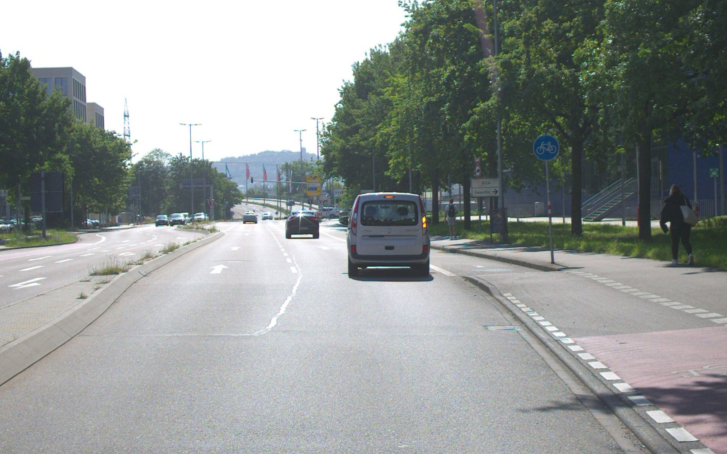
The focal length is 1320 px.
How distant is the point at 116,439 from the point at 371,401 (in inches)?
89.4

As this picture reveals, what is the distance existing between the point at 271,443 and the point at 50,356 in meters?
5.00

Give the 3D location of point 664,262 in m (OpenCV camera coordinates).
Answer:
(6.38, 0.75, 27.91)

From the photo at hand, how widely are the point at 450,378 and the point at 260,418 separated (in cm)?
269

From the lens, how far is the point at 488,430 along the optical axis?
355 inches

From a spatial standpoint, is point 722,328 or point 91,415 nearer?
point 91,415

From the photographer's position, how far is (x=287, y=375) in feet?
38.1

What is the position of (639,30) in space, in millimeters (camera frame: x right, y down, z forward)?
(7219, -5117, 34439)

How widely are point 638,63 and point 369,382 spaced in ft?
73.7

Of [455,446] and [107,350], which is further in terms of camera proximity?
[107,350]

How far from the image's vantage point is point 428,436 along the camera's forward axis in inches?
338

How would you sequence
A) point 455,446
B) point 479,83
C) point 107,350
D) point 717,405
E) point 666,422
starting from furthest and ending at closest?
1. point 479,83
2. point 107,350
3. point 717,405
4. point 666,422
5. point 455,446

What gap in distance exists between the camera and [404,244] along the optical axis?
27.3 m

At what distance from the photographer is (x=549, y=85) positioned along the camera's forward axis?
1828 inches

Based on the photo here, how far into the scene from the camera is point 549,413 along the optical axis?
381 inches

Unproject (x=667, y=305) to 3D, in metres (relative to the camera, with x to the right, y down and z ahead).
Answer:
(4.12, 1.05, 17.85)

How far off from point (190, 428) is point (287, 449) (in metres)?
1.14

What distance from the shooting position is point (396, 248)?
89.5 ft

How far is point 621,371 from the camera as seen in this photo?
38.2ft

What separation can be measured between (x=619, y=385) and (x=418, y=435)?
9.33ft

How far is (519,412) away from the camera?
952 cm

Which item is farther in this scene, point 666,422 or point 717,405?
point 717,405

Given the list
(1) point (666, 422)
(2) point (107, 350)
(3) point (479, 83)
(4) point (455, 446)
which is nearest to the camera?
(4) point (455, 446)
